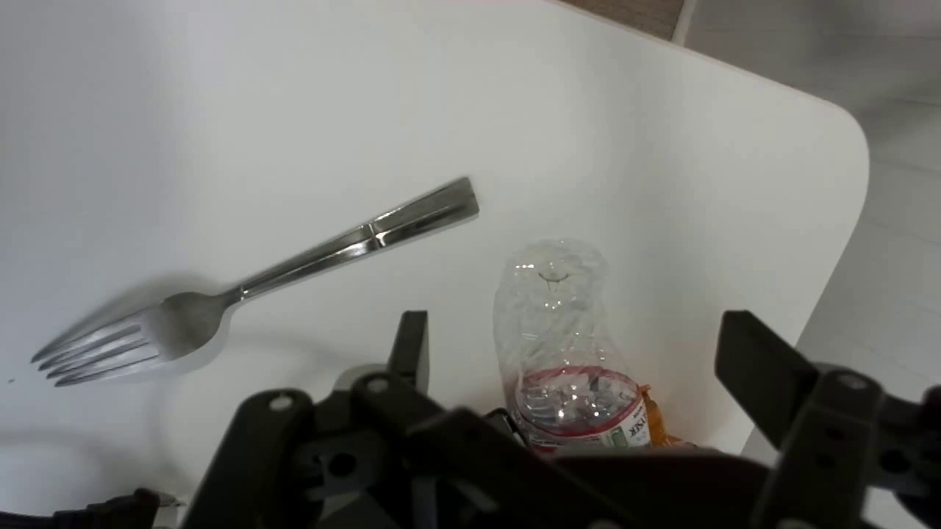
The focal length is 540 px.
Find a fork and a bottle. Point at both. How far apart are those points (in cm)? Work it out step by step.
Fork: at (148, 339), depth ~ 24.3 cm
Bottle: at (573, 394), depth ~ 33.6 cm
Gap across the image ~ 21.4 cm
Depth gap = 33.6 - 24.3 = 9.3 cm
Distance = sqrt(gap across the image**2 + depth gap**2) = sqrt(21.4**2 + 9.3**2) = 23.3 cm
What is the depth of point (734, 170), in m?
0.335
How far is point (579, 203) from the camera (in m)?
0.306
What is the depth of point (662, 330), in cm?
37.1
